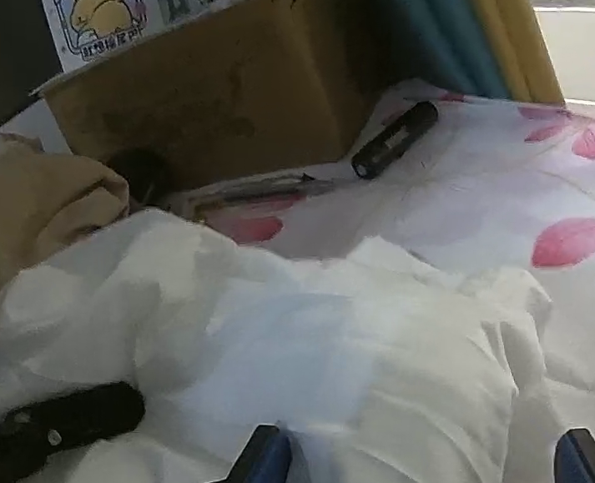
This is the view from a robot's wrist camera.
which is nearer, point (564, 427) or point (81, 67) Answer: Point (564, 427)
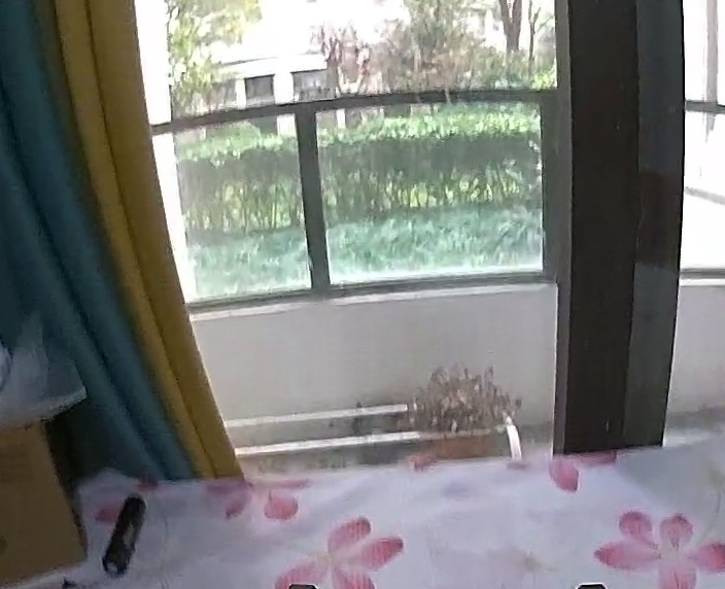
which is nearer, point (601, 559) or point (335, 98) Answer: Point (601, 559)
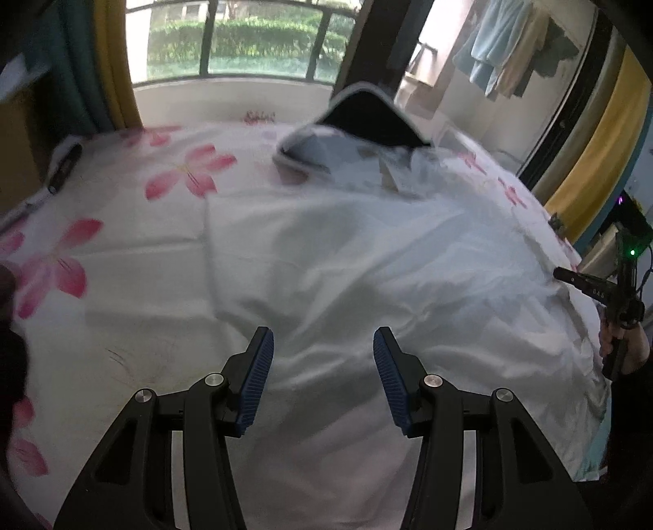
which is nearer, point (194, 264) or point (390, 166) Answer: Point (194, 264)
